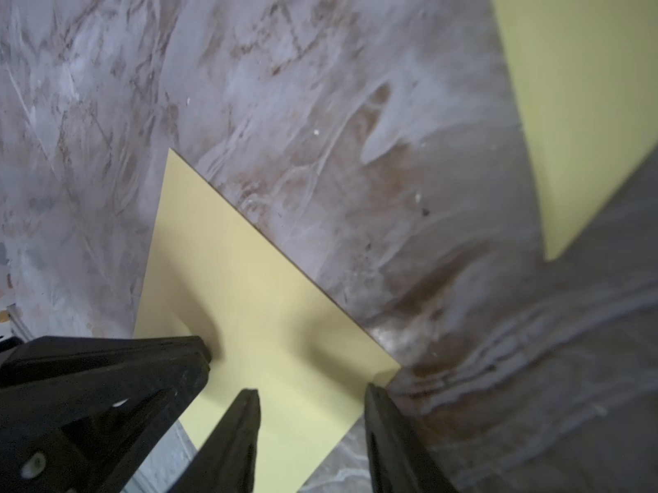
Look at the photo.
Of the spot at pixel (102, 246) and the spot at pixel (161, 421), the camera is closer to the spot at pixel (161, 421).
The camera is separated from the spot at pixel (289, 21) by 9.4 cm.
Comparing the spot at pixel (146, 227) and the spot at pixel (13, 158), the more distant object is the spot at pixel (13, 158).
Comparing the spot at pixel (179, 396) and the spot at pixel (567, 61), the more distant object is the spot at pixel (179, 396).
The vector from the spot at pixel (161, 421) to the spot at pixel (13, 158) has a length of 39.8 cm.
